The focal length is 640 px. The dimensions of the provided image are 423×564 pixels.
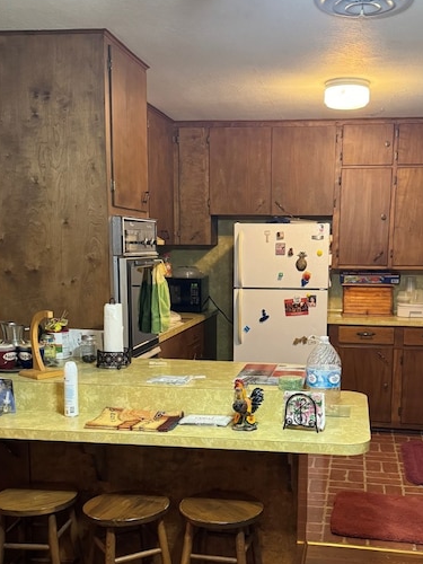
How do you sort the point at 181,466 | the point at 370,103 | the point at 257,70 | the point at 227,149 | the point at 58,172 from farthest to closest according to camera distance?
1. the point at 227,149
2. the point at 370,103
3. the point at 257,70
4. the point at 58,172
5. the point at 181,466

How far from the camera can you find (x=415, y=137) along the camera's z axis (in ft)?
16.9

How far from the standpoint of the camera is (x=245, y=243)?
5.10 m

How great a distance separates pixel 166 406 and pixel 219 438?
15.7 inches

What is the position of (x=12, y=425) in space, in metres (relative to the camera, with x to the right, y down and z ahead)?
(-0.78, 0.57, 2.52)

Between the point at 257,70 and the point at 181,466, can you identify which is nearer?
the point at 181,466

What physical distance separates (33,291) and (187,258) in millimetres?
2787

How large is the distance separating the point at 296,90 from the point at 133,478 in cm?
278

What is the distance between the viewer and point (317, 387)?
2.48 meters

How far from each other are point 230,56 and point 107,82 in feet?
2.43

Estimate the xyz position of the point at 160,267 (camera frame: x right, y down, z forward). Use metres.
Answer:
(-0.27, -0.07, 3.55)

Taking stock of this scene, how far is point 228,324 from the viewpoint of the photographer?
5.92m

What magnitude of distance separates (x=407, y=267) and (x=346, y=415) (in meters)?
3.00

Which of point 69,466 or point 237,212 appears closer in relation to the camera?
point 69,466

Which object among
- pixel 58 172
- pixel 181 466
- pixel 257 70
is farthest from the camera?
pixel 257 70

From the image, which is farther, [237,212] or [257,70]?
[237,212]

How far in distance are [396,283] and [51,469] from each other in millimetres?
3555

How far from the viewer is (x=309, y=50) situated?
11.0 ft

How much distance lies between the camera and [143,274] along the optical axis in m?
3.50

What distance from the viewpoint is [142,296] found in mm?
3467

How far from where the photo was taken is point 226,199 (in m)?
5.52

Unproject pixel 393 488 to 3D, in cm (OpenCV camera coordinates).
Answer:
(113, 129, 381)

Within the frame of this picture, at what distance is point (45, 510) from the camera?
2.45 m
